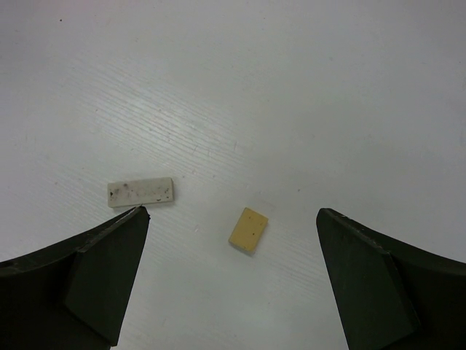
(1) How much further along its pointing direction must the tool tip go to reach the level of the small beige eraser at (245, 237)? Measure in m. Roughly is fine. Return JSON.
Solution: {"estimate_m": 0.03}
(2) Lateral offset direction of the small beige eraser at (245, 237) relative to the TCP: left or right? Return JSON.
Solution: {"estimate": "right"}
